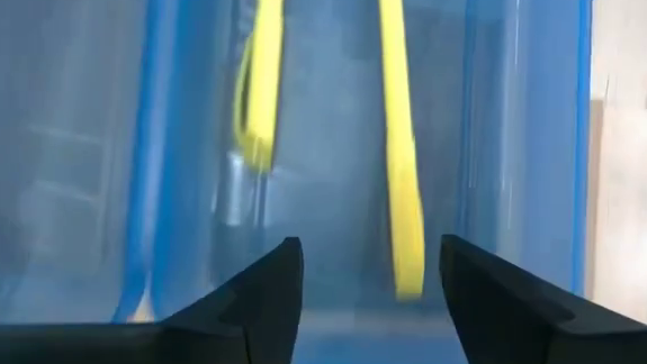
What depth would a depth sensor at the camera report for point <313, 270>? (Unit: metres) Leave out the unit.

0.149

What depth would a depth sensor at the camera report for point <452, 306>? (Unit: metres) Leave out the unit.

0.094

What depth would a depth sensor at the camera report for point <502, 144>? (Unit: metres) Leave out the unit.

0.155

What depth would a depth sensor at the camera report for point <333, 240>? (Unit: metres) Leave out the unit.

0.151

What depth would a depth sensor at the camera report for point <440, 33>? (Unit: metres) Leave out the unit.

0.158

